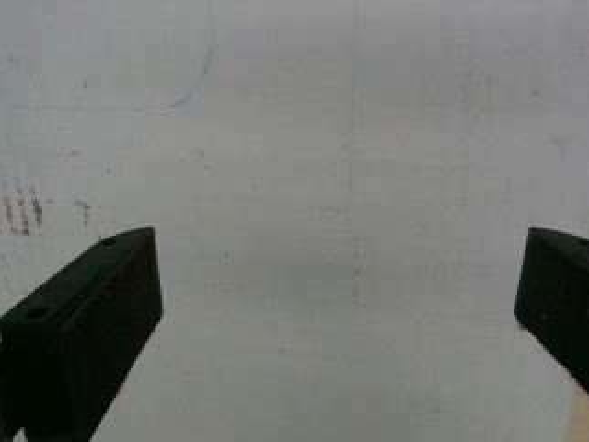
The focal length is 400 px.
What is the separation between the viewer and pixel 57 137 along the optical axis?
0.829ft

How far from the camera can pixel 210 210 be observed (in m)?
0.244

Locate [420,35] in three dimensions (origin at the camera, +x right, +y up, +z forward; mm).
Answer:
(64, 93, 200)

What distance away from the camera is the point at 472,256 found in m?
0.221

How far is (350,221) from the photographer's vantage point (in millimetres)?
229

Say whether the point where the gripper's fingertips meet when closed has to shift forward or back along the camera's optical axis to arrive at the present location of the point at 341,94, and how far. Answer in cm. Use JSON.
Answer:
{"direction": "forward", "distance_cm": 10.2}

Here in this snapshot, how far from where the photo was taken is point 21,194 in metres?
0.268

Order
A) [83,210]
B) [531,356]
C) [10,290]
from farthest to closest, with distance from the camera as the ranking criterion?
[10,290] → [83,210] → [531,356]

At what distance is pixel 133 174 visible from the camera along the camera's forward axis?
248 mm

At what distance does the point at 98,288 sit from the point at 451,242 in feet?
0.638

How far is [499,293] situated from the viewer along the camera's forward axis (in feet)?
0.730

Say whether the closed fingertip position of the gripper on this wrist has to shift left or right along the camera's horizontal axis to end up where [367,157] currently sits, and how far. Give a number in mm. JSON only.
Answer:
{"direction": "right", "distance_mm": 30}

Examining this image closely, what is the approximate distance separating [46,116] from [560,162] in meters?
0.297

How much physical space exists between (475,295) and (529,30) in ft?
0.457

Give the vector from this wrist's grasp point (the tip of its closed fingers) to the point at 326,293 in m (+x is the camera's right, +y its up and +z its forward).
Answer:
(0.009, -0.038, 0.130)

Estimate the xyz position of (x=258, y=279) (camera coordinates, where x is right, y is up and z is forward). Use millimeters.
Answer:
(-22, -36, 248)

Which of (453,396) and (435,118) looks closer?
(435,118)

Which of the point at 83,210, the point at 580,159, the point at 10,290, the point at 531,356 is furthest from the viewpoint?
the point at 10,290

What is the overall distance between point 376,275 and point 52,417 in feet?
0.631

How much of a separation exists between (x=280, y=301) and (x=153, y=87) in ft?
0.485

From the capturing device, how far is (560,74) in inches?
7.57

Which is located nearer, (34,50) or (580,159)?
(580,159)

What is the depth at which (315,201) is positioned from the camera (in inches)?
9.07

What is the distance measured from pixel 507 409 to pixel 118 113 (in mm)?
294

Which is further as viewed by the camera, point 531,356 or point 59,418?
point 531,356

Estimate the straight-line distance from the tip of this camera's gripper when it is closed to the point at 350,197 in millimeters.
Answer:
117

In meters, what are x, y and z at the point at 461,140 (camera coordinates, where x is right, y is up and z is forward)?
(0.087, 0.042, 0.208)
